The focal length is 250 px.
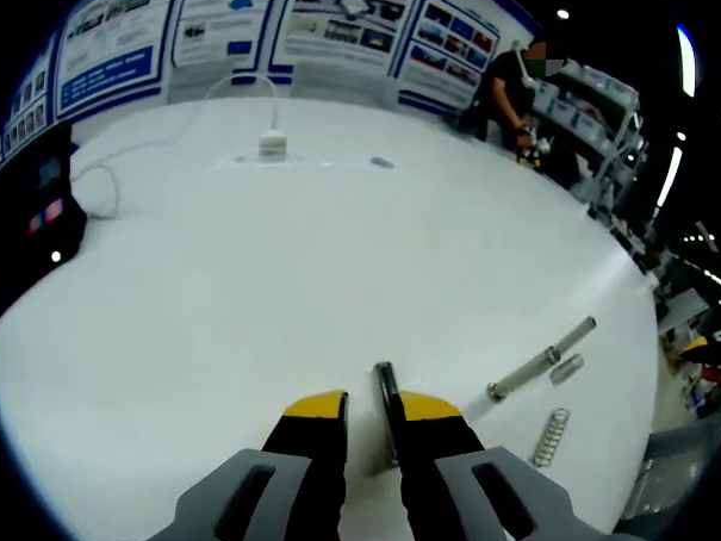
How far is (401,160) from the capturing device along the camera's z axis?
0.41 metres

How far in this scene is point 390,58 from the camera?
1.50m

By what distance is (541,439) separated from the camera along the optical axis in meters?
0.12

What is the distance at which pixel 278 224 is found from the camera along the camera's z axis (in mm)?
211

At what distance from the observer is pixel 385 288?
0.19 m

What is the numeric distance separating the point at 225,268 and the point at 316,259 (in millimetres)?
70

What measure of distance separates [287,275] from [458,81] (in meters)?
2.60

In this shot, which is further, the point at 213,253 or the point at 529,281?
the point at 529,281

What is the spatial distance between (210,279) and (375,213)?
0.568 feet

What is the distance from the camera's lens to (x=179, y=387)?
10.0 centimetres

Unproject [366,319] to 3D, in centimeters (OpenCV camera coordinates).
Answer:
(0.4, 3.3, 16.5)

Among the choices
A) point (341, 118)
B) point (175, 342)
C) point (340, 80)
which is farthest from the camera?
point (340, 80)

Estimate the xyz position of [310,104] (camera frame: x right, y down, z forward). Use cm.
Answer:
(-15.9, -51.8, 65.6)

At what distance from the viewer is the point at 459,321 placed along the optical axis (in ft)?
0.60

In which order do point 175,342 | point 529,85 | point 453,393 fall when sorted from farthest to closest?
point 529,85, point 453,393, point 175,342

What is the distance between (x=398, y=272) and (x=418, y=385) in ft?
0.31

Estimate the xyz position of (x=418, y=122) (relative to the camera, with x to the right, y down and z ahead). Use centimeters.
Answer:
(22.5, -58.4, 85.4)

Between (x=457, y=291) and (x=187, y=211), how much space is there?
259mm

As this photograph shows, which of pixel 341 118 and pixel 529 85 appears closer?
pixel 341 118

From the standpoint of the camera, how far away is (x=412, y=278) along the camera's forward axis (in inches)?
8.10

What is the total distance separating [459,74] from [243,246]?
2.60 m

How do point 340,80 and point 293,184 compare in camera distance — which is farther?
point 340,80

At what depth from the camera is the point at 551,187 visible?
0.90 meters
